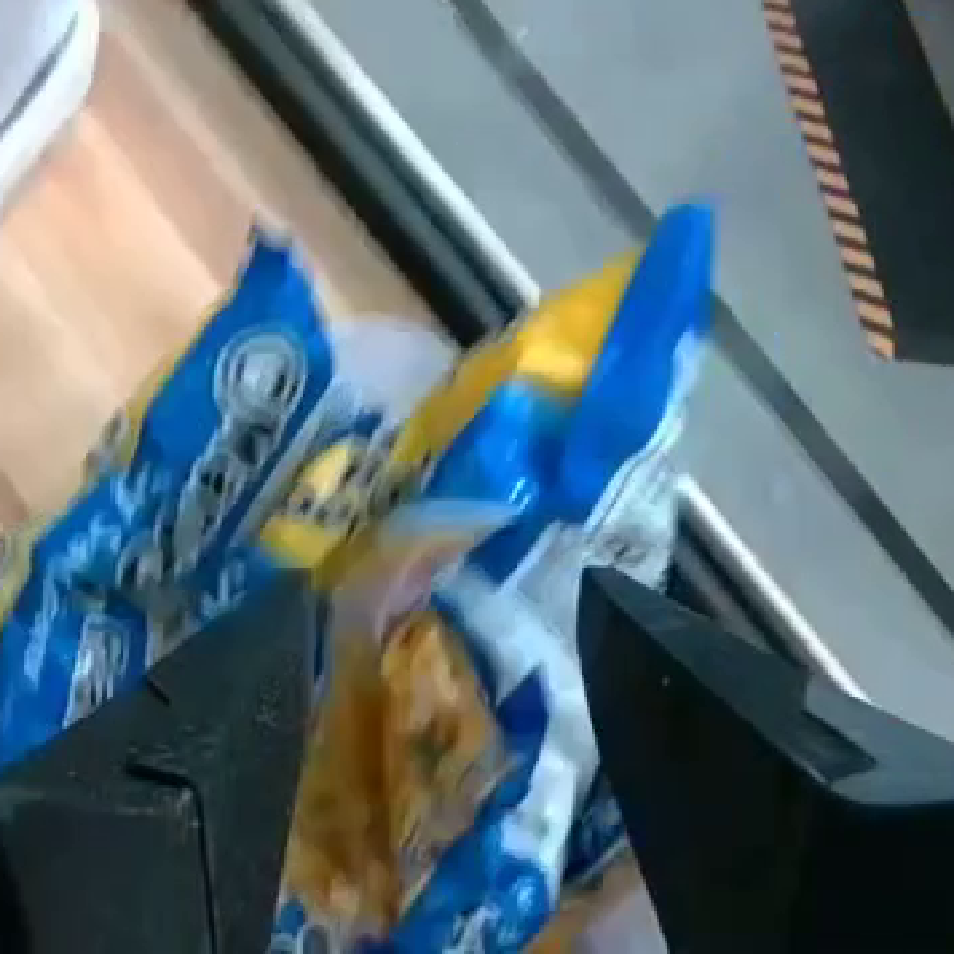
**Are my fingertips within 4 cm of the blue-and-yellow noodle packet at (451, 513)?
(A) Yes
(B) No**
A

